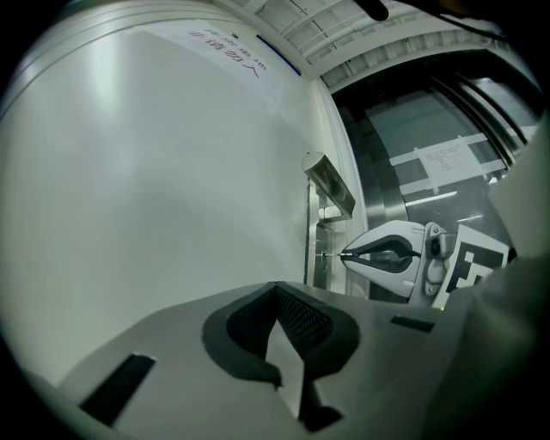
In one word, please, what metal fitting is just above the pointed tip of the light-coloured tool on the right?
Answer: Handle
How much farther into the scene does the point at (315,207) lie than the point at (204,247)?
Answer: 108mm
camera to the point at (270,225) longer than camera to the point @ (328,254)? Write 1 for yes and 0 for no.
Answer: 0
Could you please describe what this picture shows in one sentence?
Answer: A fisheye view shows a large white door-like surface with a metal handle, a gripper at the bottom, another light-coloured gripper beside a black-and-white marker, and a dark glass panel with paper taped to it.
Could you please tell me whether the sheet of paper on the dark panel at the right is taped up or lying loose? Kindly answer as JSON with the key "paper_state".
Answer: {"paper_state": "taped up"}
